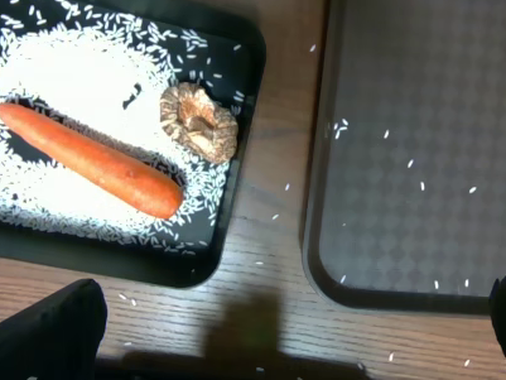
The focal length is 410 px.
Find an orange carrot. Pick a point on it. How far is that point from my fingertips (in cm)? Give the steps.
Where the fingertips would meet: pixel (295, 298), depth ≈ 9.5 cm
Orange carrot: pixel (129, 179), depth ≈ 27.5 cm
Ahead = object depth - fingertip depth = 27.5 - 9.5 = 18.0 cm
Right of the fingertips ≈ -11.4 cm
Down from the fingertips ≈ -1.6 cm
Straight-line distance = √(ahead² + right² + down²) = √(18.0² + (-11.4)² + (-1.6)²) = 21.4 cm
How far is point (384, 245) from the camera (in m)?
0.324
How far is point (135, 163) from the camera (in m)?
0.282
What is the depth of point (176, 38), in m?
0.298
